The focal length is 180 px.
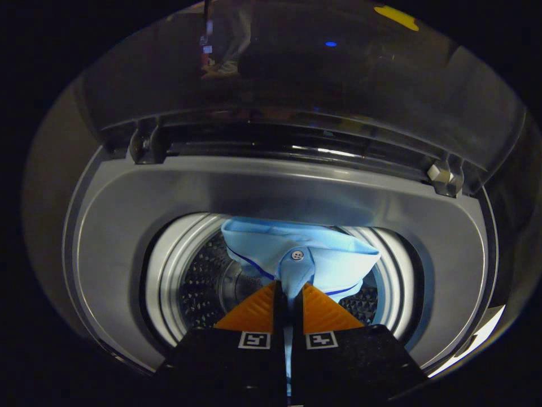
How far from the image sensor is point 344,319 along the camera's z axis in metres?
0.076

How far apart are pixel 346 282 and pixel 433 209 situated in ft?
0.309

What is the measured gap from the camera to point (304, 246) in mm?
137

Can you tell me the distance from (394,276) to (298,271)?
0.091 metres

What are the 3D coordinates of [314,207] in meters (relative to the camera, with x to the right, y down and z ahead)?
(0.026, 0.003, 0.110)

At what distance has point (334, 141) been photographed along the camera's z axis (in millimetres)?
100

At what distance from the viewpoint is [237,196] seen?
110 mm

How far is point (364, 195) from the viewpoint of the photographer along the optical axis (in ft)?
0.324

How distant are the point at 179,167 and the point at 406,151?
0.471ft

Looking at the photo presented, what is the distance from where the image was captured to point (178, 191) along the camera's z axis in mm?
110

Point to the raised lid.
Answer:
[320, 85]

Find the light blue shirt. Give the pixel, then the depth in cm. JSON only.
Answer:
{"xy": [315, 254], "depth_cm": 13.3}

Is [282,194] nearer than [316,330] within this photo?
No

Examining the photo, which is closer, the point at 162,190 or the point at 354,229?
the point at 162,190

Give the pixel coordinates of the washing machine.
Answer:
[112, 237]

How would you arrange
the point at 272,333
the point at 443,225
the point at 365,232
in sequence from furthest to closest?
1. the point at 365,232
2. the point at 443,225
3. the point at 272,333

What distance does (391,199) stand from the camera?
97 millimetres

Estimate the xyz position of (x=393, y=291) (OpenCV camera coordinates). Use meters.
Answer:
(0.106, 0.088, 0.118)

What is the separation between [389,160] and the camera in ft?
0.338

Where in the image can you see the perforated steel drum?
(202, 289)
